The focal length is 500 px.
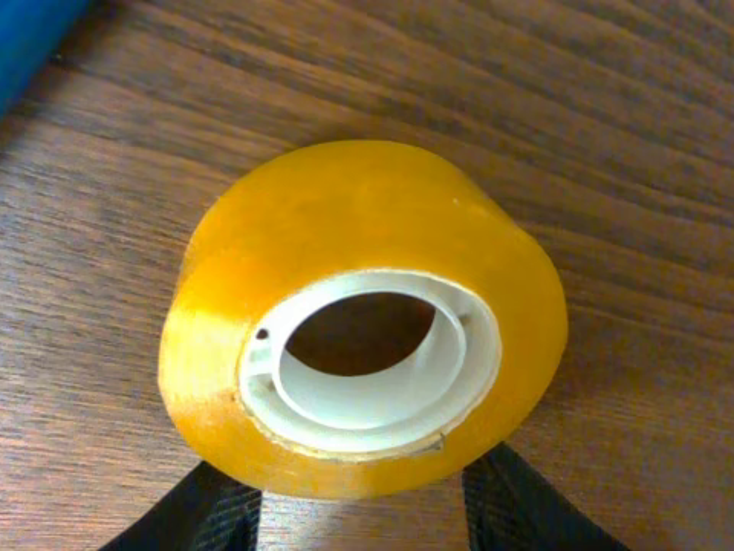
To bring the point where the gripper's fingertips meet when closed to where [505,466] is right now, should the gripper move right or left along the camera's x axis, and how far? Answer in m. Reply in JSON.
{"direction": "right", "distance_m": 0.022}

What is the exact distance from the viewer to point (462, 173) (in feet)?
0.24

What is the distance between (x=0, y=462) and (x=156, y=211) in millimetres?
59

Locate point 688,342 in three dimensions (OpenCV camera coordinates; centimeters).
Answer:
(6.8, 1.4, 10.4)

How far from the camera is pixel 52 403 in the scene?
0.08 m

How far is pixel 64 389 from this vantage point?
3.28 inches

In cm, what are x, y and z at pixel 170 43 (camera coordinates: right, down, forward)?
(-2.4, -2.8, 6.0)

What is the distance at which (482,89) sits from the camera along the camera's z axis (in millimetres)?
70

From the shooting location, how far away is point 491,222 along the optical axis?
6.1 centimetres

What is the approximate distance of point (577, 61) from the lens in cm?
7.0

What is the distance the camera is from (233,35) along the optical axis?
0.06m

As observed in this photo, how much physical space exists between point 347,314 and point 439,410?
0.02 m

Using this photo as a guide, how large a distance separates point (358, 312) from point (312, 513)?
56mm

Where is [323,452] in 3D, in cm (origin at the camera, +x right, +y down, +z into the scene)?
(-0.6, 2.5, 7.1)

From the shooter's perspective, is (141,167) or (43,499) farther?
(43,499)

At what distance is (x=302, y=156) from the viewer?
0.220 feet

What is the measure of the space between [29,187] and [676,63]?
0.306 feet

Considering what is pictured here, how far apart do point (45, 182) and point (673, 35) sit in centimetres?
9.0

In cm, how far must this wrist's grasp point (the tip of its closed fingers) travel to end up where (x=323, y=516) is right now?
2.9

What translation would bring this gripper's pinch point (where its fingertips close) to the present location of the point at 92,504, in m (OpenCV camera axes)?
(-0.054, 0.012, 0.003)

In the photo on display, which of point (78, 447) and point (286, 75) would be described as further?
point (78, 447)

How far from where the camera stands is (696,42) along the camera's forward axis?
0.07 meters

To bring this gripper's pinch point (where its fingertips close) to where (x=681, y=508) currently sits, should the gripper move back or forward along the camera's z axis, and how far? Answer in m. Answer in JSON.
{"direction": "forward", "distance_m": 0.045}

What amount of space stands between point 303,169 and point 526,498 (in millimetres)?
53
